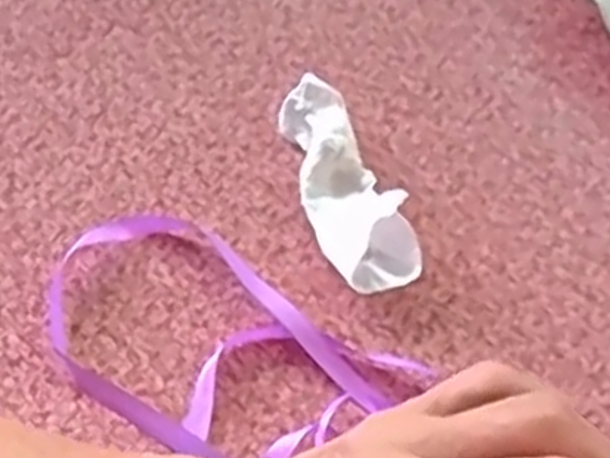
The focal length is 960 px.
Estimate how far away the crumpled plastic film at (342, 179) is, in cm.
45.0
